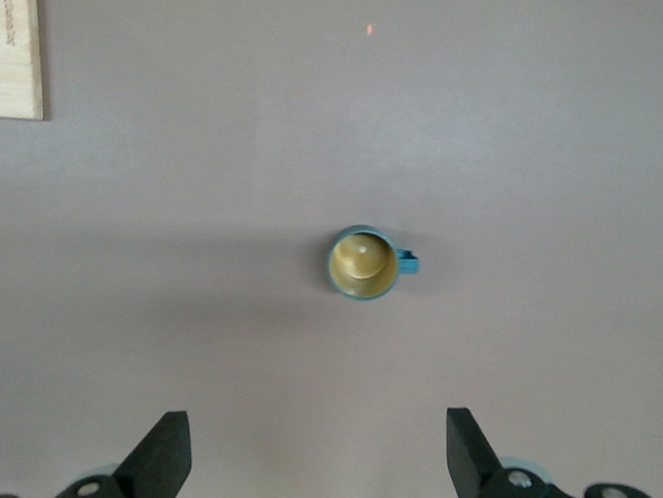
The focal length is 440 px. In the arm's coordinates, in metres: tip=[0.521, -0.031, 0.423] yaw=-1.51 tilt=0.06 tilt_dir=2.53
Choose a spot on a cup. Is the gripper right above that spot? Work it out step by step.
Cup: pixel (365, 265)
Spot straight below the gripper: (347, 253)
Offset right in the picture ≈ 0.024 m
Offset up in the picture ≈ -0.015 m
Picture right, in the arm's axes = (cos(yaw), sin(yaw)) = (cos(-1.51), sin(-1.51)) = (0.061, -0.998)
Picture up, in the arm's axes = (-sin(yaw), cos(yaw)) = (0.998, 0.061)
Move = offset right × picture right + offset up × picture up = 0.024 × (0.061, -0.998) + (-0.015) × (0.998, 0.061) = (-0.014, -0.025) m
New position = tip + move = (0.521, -0.031) + (-0.014, -0.025) = (0.507, -0.056) m
Length of the move = √((-0.014)² + (-0.025)²) = 0.029 m
Lined up (within 0.02 m)? 0.029 ≥ 0.02, so no
